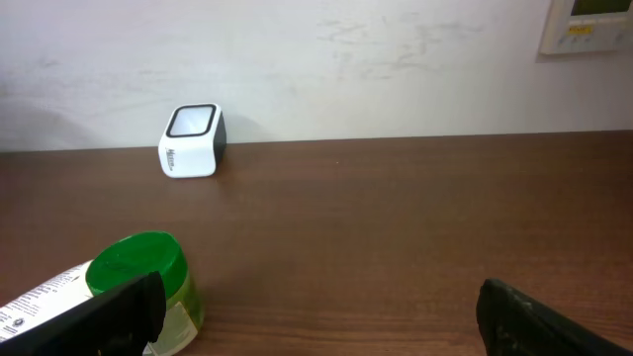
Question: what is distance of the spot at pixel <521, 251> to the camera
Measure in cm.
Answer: 33.8 centimeters

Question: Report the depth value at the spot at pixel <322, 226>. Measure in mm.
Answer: 397 millimeters

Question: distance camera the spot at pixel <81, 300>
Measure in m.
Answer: 0.290 meters

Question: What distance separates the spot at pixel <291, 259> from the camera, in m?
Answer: 0.351 meters

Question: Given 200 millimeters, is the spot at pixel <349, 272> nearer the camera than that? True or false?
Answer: false

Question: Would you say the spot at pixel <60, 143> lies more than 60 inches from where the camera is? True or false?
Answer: false

